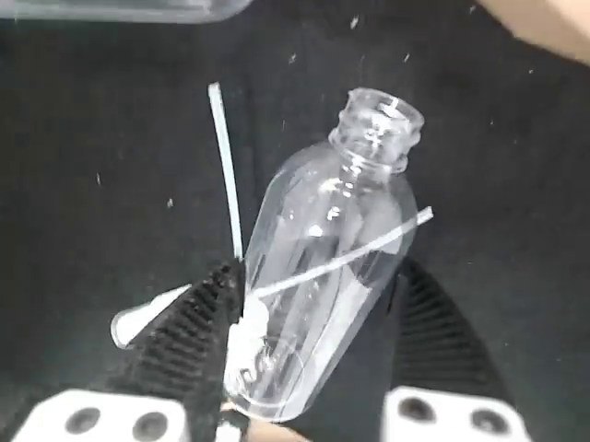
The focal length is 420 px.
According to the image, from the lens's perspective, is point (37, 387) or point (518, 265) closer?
point (518, 265)

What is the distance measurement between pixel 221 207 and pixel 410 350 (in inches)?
3.73

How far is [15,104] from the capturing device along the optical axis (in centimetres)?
14.7

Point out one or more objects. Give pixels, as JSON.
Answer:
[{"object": "clear uncapped bottle", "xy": [324, 216]}]

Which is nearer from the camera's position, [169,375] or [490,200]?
[169,375]

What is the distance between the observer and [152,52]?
13.6 cm

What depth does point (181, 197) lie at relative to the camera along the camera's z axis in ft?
0.532

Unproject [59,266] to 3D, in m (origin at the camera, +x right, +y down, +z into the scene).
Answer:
(-0.101, 0.022, 0.184)

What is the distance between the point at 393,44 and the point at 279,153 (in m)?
0.051

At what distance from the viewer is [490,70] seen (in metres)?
0.132

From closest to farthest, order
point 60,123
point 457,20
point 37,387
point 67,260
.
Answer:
point 457,20
point 60,123
point 67,260
point 37,387

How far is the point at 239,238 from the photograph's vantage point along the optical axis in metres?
0.170

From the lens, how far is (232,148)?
150mm

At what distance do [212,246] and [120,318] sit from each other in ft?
0.211

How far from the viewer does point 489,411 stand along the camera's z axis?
7.5 cm

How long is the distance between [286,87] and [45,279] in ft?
0.454

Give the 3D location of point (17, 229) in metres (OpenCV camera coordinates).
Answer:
(-0.113, 0.006, 0.174)

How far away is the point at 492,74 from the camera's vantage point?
0.132 metres
